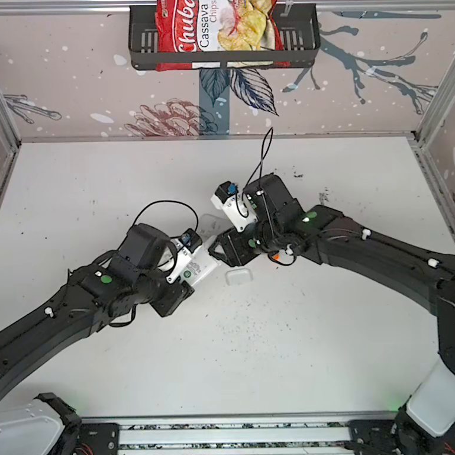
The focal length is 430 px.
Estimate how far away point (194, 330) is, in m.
0.882
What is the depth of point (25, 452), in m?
0.584
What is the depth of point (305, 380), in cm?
82.8
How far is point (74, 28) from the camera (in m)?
1.026
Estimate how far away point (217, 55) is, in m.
0.909
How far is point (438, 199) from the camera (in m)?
1.117
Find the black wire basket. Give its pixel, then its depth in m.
(301, 34), 0.960 m
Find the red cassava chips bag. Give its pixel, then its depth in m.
(193, 17), 0.885 m
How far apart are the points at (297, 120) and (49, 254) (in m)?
0.754
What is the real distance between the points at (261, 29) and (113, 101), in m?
0.483
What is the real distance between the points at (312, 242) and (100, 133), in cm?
81.8
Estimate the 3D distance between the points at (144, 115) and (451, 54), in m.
0.812
